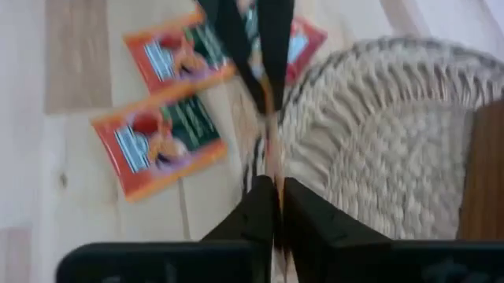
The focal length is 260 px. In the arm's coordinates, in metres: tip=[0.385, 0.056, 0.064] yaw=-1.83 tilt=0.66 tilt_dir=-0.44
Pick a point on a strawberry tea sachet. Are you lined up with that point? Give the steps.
Strawberry tea sachet: at (161, 140)
Where the gripper would land if lowered vertically: (253, 199)
Offset right in the picture ≈ -0.067 m
Offset up in the picture ≈ 0.041 m
Picture right, in the arm's axes = (cos(yaw), sin(yaw)) = (cos(-1.83), sin(-1.83)) = (-0.256, -0.967)
Picture up, in the arm's axes = (-sin(yaw), cos(yaw)) = (0.967, -0.256)
Move = offset right * picture right + offset up * picture up = -0.067 * (-0.256, -0.967) + 0.041 * (0.967, -0.256) = (0.057, 0.054) m
Target = tip + move = (0.385, 0.056) + (0.057, 0.054) = (0.442, 0.110) m
Distance to move = sqrt(0.057^2 + 0.054^2) = 0.079 m
Lined up (within 0.02 m)? 0.079 >= 0.02, so no
